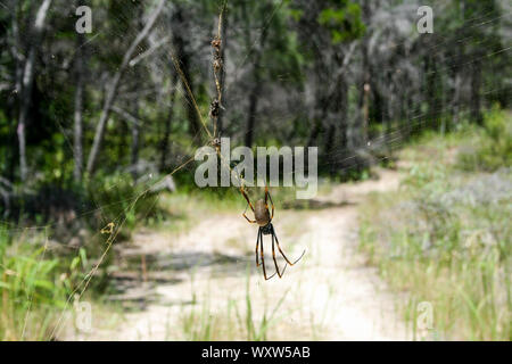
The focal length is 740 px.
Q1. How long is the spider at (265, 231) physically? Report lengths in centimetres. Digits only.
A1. 10.0

